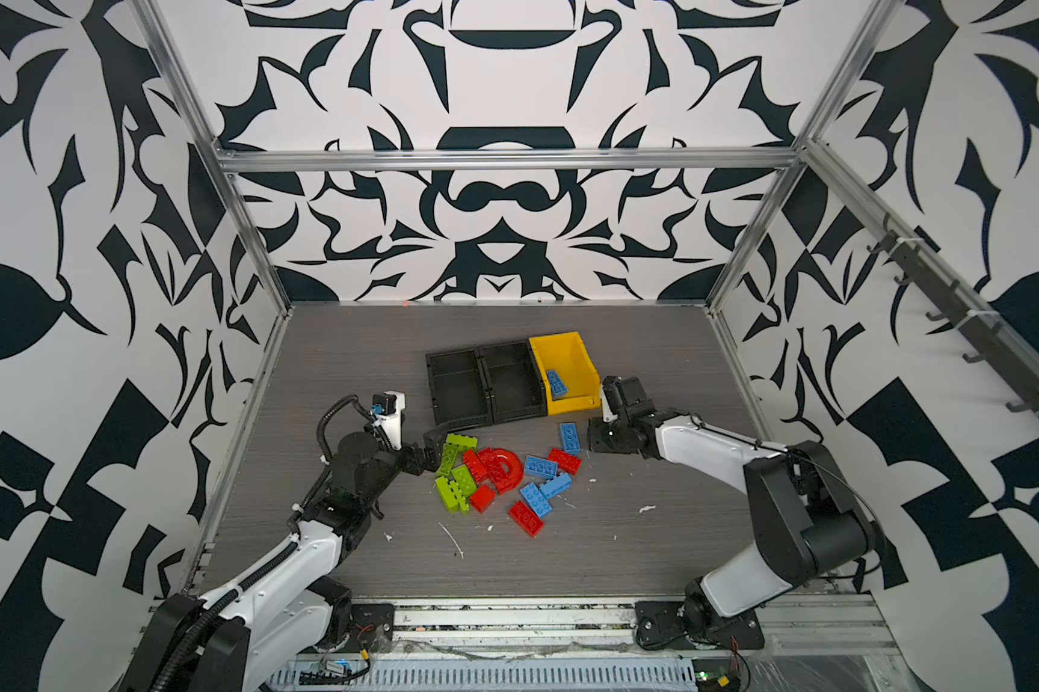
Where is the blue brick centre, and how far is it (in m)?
(533, 466), 0.930 m
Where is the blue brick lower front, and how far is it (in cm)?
(532, 493), 89.2 cm
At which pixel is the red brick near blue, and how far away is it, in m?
(565, 461), 0.936 m
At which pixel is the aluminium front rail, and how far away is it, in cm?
(793, 626), 77.2 cm
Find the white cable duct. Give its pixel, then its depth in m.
(435, 673), 0.719 m
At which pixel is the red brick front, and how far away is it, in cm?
(520, 513), 87.0 cm
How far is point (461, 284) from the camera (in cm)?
125.2
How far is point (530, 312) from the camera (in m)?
1.25
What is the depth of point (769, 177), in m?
1.00
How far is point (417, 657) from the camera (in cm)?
73.1
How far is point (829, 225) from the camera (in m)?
0.89
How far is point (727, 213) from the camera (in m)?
1.08
